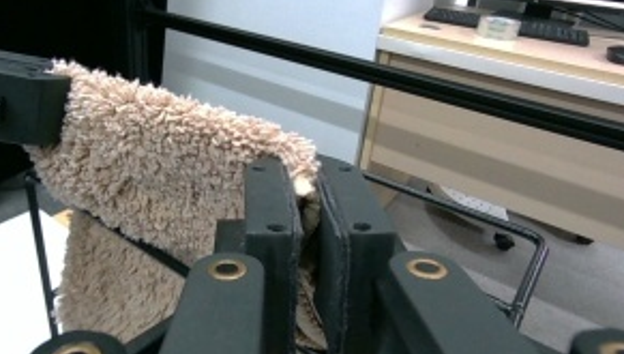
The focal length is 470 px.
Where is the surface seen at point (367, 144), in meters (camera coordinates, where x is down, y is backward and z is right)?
(-0.101, -1.489, 0.169)

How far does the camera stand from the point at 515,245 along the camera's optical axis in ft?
5.77

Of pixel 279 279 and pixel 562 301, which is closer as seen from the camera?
pixel 279 279

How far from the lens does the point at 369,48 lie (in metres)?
1.34

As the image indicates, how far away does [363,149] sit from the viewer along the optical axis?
1487mm

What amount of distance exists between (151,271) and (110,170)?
0.04m

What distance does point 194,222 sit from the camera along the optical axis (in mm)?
147

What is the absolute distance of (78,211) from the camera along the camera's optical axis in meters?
0.17

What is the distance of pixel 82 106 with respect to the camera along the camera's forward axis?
14.6cm

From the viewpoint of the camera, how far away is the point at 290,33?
145.2 centimetres

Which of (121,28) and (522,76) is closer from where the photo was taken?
(522,76)

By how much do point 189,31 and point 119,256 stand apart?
123.1 cm

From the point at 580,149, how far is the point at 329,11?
2.432 feet

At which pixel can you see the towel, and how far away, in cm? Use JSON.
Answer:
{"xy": [157, 159], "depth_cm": 14.7}

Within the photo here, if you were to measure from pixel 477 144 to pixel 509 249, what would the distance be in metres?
0.58

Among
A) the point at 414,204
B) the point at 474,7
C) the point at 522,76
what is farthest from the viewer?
the point at 414,204

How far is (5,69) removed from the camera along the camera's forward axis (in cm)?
12.9

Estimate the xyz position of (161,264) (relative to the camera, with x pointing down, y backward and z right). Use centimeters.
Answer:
(3.1, -16.0, -5.3)
